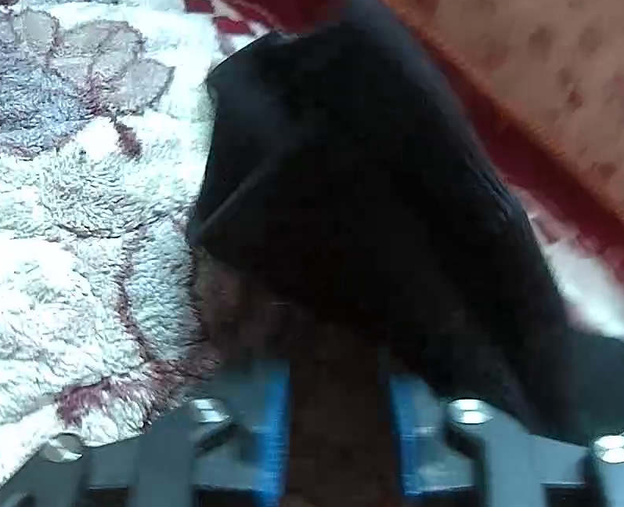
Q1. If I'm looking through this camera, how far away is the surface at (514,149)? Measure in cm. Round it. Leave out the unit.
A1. 40

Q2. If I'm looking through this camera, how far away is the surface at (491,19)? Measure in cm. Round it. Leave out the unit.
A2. 36

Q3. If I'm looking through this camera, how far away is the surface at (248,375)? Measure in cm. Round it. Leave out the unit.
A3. 10

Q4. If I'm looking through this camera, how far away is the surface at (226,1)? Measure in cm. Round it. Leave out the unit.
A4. 30

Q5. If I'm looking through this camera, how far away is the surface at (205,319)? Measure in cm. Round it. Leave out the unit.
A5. 16

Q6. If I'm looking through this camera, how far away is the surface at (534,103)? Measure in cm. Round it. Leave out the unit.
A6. 40

